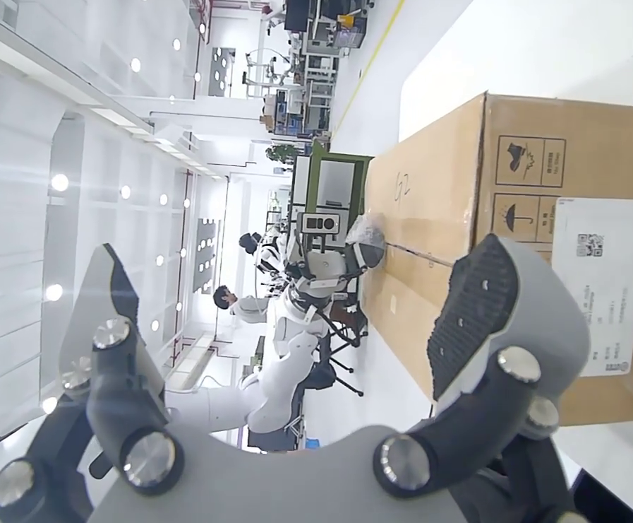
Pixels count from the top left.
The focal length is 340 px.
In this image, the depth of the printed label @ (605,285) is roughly 251 millimeters.
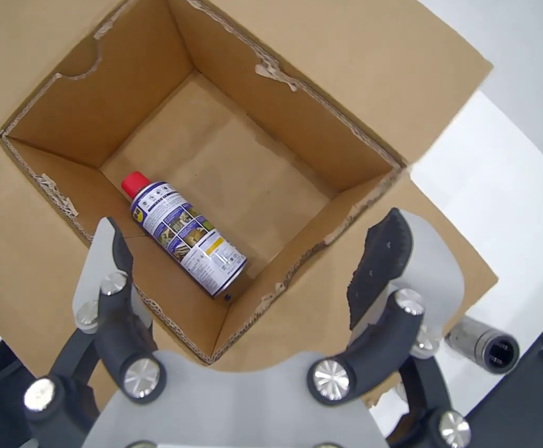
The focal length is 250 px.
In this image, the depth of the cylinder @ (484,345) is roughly 300 millimeters.
